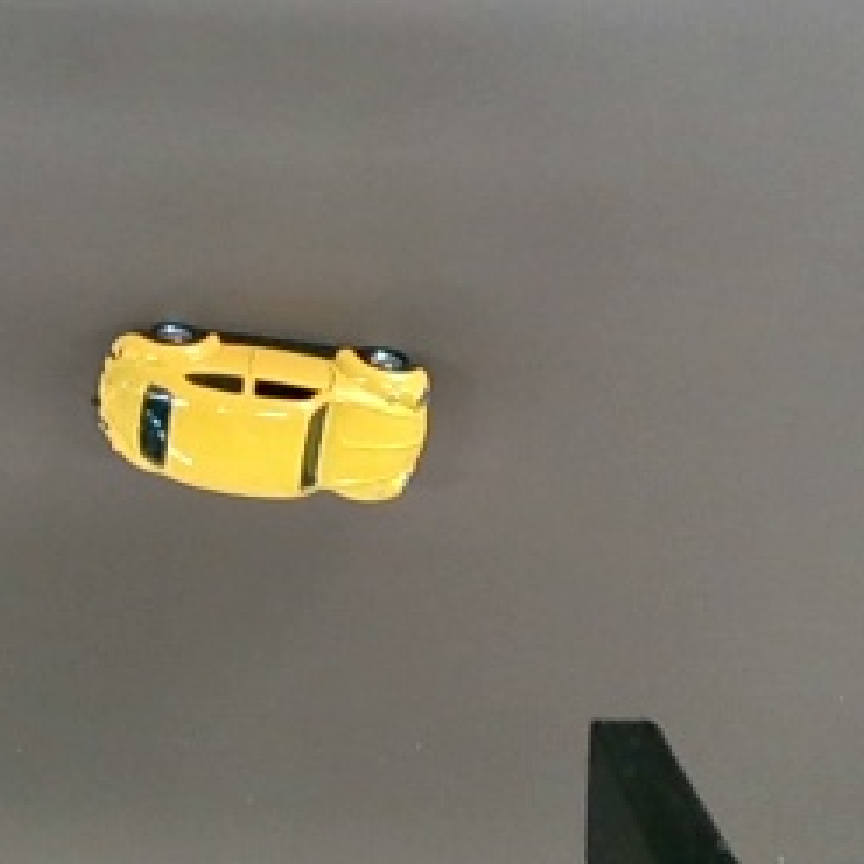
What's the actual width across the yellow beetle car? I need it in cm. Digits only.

4.8

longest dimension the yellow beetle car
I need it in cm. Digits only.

10.5

